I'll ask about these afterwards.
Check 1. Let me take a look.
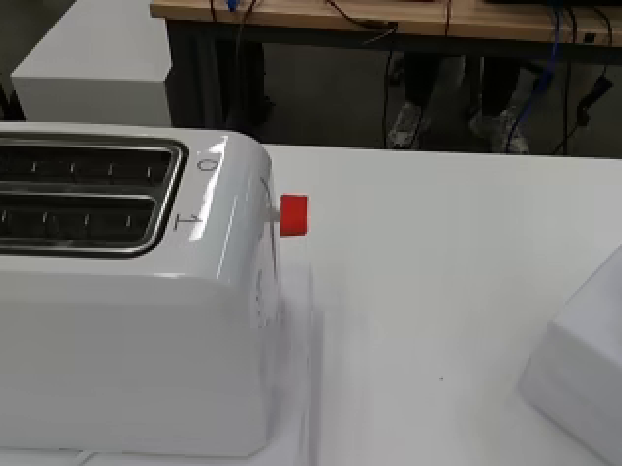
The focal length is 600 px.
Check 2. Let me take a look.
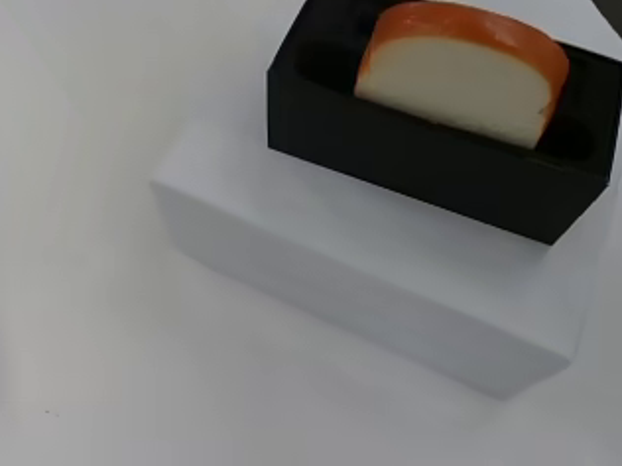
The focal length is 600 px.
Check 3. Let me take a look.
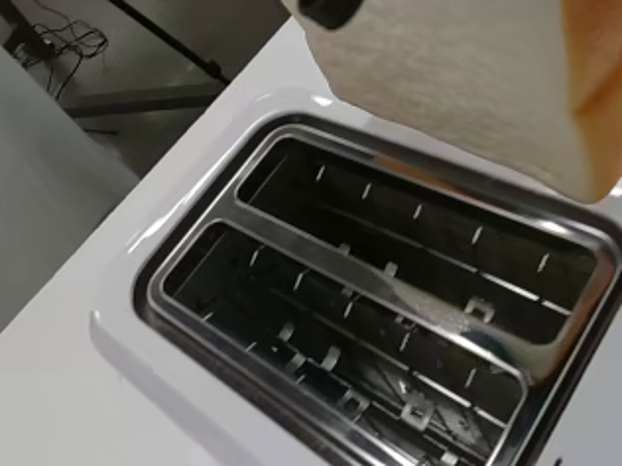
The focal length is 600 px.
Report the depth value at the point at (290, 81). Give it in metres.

0.652 metres

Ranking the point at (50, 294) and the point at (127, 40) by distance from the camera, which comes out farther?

the point at (127, 40)

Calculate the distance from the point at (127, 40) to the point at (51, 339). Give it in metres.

1.831 metres

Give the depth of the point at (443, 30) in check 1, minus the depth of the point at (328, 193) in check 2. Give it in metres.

0.867 metres

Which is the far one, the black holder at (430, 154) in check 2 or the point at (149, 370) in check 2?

the point at (149, 370) in check 2

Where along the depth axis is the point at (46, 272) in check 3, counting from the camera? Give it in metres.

1.603 metres

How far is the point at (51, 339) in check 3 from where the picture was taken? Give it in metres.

0.558 metres

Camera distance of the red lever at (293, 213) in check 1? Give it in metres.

0.421 metres

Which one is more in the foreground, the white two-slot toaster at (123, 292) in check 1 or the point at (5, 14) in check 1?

the white two-slot toaster at (123, 292) in check 1

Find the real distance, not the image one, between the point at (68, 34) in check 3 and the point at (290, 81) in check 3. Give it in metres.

2.005 metres

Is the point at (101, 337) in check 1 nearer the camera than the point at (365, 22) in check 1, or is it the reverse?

the point at (101, 337) in check 1

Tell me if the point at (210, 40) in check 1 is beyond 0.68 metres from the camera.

yep

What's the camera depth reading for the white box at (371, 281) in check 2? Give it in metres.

0.375 metres

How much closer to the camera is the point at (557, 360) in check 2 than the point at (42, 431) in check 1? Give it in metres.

0.079 metres

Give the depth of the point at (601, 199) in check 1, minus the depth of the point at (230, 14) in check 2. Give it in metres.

0.118 metres

